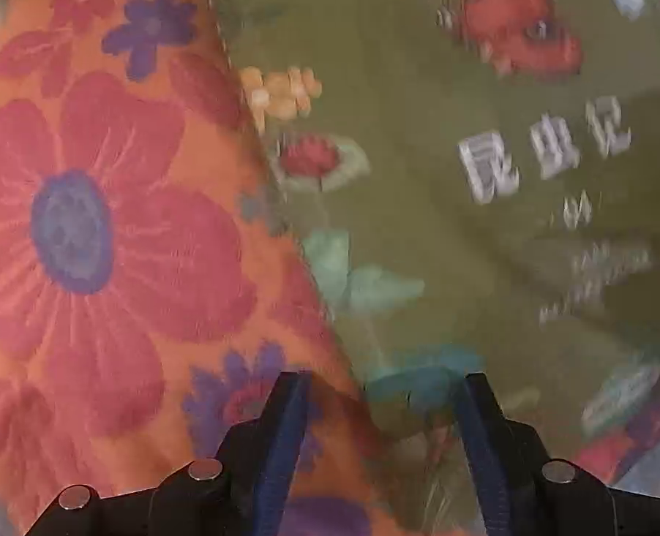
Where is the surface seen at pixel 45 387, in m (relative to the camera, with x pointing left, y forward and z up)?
(0.098, 0.128, -0.040)

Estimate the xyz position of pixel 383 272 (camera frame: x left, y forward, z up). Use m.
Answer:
(-0.016, 0.132, -0.001)

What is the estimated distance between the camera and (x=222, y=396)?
134 mm

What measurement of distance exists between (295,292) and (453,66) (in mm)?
88

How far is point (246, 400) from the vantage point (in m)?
0.135

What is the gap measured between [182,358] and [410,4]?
0.444 ft

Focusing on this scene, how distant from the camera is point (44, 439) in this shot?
127 millimetres

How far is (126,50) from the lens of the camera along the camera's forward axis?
0.440ft

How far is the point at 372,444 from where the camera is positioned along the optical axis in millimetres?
139

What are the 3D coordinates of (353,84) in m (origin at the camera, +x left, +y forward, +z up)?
(-0.006, 0.130, 0.056)

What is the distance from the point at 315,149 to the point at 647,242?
0.127 meters

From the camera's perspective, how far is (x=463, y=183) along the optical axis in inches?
5.25

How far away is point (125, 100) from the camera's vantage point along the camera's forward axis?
0.134 meters

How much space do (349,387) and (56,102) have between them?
14.2 cm

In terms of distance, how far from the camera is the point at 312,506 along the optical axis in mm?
136

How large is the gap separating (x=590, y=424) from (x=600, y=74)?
132mm

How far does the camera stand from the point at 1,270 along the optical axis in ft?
0.420

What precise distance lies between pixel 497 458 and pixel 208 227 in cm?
10.3
